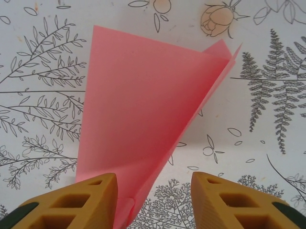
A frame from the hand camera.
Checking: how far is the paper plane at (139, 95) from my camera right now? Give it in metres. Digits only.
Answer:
0.110
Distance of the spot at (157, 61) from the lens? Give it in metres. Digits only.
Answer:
0.106
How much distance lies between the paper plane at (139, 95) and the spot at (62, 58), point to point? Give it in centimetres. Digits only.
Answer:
5.1
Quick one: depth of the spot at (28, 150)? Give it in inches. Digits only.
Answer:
4.9
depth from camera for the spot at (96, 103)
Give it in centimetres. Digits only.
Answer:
11.3
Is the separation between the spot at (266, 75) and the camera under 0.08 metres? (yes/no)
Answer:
No
